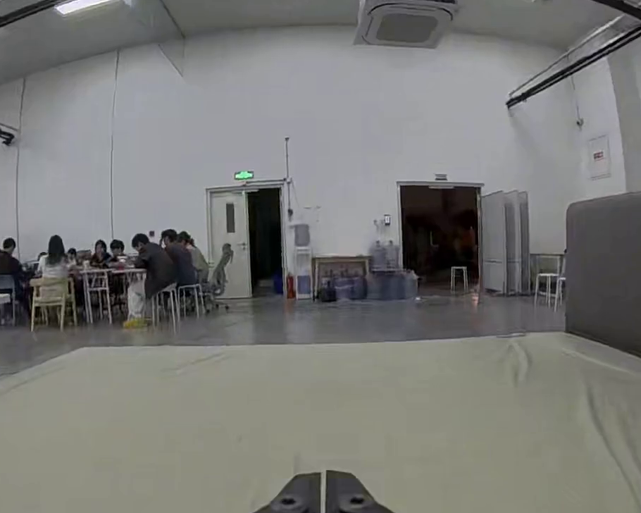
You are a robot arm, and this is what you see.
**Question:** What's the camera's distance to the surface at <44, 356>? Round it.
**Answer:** Depth: 3.2 m.

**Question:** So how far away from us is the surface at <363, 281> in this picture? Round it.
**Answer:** 6.6 m.

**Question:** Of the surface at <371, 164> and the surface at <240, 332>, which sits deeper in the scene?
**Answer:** That would be the surface at <371, 164>.

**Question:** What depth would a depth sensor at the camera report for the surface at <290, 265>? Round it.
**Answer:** Close to 7.1 m.

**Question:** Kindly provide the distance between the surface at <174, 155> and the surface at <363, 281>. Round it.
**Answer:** Roughly 4.2 m.

